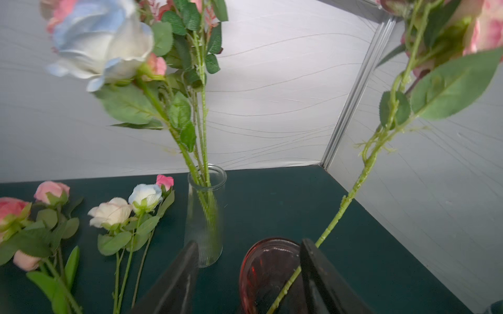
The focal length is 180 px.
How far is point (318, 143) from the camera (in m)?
0.753
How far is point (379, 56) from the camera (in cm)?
60.6
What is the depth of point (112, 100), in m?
0.160
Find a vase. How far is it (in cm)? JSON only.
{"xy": [207, 205], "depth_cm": 31.1}
